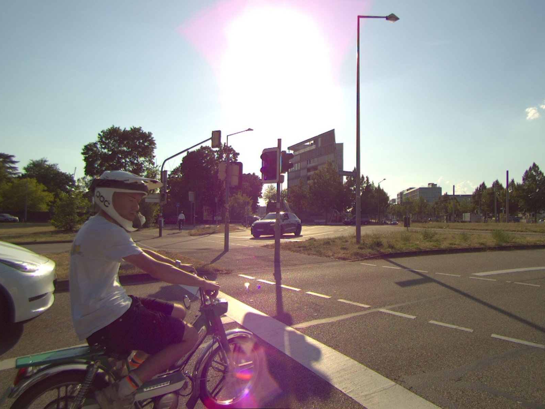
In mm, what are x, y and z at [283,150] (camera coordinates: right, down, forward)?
(324, -1520, 9796)

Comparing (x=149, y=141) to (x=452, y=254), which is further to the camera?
(x=149, y=141)

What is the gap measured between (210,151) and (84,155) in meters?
25.8

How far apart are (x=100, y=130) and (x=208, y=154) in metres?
22.6

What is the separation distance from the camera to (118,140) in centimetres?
6672

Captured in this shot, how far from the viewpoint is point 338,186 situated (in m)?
71.5

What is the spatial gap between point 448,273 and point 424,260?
89.1 inches

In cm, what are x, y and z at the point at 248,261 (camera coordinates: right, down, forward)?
(-66, 149, 908)

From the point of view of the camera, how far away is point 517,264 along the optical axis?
371 inches

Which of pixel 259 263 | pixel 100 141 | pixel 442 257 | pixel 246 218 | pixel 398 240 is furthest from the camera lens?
pixel 100 141

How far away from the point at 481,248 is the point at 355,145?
244 inches

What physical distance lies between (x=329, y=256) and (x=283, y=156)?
3.42 metres

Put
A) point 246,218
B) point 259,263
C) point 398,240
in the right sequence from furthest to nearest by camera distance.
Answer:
point 246,218
point 398,240
point 259,263

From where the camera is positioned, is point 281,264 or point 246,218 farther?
point 246,218

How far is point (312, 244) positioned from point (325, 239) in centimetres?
99

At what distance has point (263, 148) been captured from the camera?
984cm

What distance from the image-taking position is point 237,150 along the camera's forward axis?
225 feet

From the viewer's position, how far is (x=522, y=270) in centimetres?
858

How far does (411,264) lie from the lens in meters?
9.15

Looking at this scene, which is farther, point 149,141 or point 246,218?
point 149,141

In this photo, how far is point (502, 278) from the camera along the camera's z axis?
7347mm

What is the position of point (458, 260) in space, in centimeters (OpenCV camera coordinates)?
(549, 158, 1008)

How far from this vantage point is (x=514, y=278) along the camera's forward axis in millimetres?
7540
